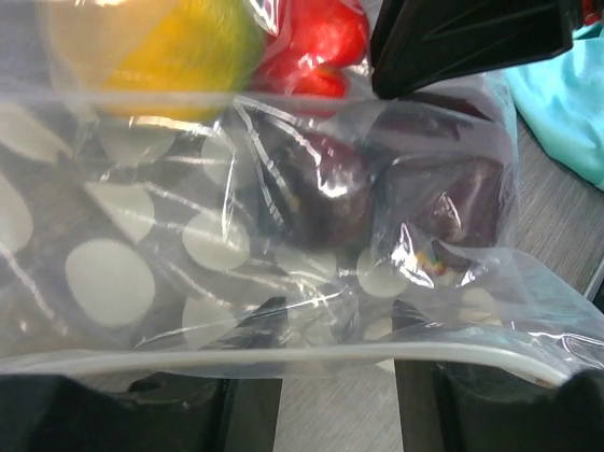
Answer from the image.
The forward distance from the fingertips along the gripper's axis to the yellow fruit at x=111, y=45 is 0.082 m.
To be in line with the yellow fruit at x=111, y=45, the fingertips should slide 0.087 m left.
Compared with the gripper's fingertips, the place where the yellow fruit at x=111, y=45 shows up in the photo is higher.
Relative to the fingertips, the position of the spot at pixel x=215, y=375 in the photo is lower.
